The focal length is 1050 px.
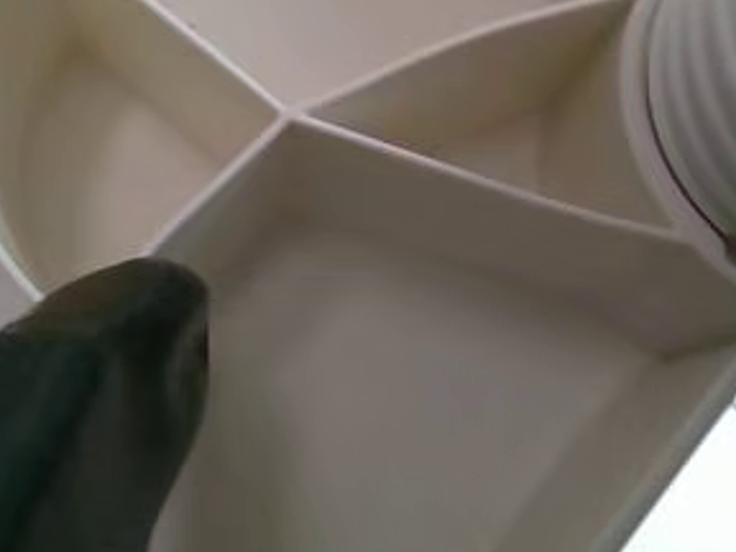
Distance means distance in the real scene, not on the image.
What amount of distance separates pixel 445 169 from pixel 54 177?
0.049 metres

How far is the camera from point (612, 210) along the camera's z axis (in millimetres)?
105

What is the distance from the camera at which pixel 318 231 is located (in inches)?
4.76

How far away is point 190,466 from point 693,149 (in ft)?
0.203

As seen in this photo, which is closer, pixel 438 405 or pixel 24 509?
pixel 24 509

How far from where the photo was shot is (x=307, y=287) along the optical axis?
4.73 inches

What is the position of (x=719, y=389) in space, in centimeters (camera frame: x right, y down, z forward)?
(3.4, 1.1, 10.0)

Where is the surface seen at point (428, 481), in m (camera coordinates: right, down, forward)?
(0.007, 0.022, 0.113)

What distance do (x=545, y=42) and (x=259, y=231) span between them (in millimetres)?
39

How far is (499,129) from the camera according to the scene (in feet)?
0.399

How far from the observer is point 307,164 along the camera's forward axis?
4.60 inches

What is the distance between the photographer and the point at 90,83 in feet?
0.435

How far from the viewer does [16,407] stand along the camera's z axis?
71mm

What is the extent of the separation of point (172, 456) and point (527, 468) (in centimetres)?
3.9

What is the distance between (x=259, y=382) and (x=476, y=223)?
30 mm

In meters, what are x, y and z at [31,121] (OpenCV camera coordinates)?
(-0.040, -0.019, 0.128)

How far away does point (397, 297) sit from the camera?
0.390 ft

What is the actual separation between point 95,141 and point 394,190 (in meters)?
0.040

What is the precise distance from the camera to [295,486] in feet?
0.375

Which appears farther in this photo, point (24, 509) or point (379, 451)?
point (379, 451)
